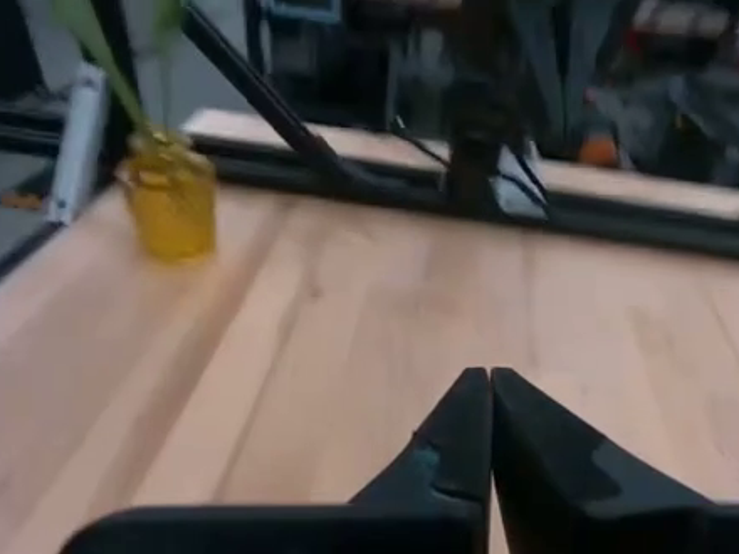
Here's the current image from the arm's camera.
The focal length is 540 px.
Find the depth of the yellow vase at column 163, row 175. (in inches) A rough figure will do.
17 in
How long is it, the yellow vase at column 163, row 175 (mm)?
104 mm
